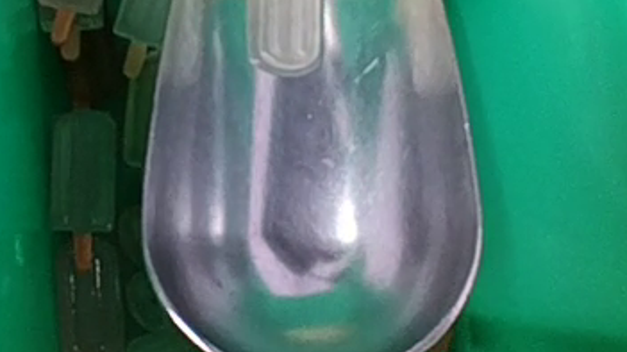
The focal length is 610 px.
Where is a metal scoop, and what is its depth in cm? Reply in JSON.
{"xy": [311, 202], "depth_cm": 10.0}
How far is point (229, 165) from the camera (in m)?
0.102
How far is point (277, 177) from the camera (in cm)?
10.1
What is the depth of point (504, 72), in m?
0.122
